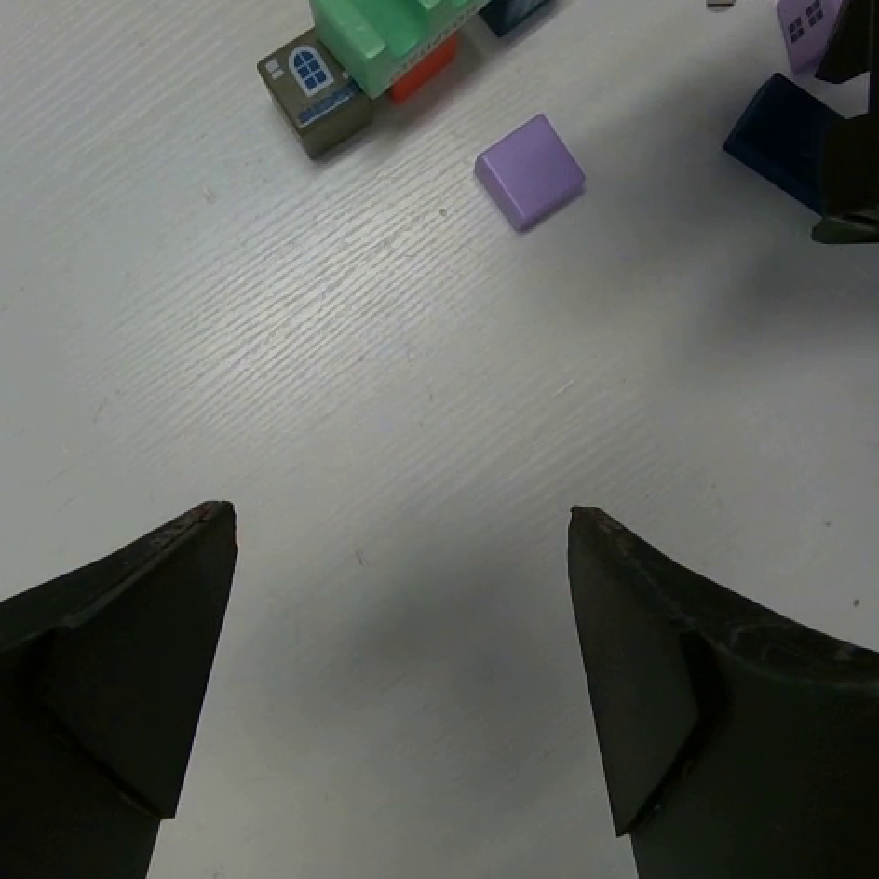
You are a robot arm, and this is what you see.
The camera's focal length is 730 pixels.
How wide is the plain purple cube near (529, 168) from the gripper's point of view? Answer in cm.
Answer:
3.3 centimeters.
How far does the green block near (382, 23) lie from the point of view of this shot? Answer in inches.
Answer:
9.0 inches.
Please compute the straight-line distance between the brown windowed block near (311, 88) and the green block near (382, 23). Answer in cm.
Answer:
3.6 centimeters.
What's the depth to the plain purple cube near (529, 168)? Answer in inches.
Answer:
10.6 inches.
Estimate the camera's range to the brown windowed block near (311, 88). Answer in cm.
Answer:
25.2 centimeters.
